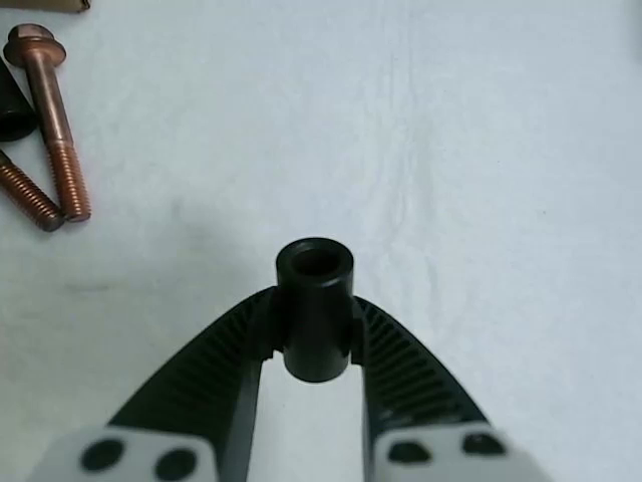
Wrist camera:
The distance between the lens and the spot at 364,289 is 177 mm.
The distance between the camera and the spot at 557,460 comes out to 172 mm.
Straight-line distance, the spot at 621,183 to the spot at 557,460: 119 mm.
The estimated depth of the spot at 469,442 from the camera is 77 mm.
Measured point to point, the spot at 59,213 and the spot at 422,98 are 151 mm apart.
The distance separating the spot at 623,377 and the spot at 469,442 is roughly 142 mm.
